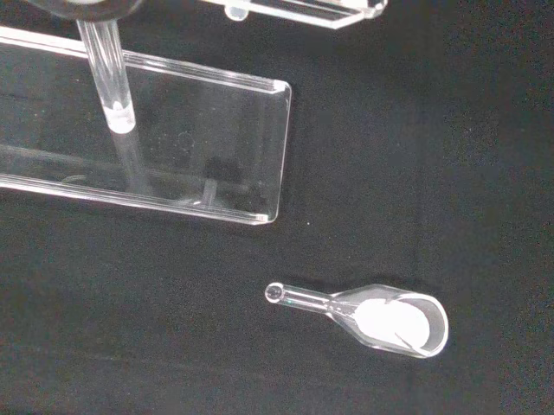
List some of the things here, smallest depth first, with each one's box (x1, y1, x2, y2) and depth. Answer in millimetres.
- clear plastic scoop: [26, 0, 144, 134], 221 mm
- white round object: [353, 298, 430, 348], 306 mm
- clear acrylic tray: [0, 27, 291, 225], 327 mm

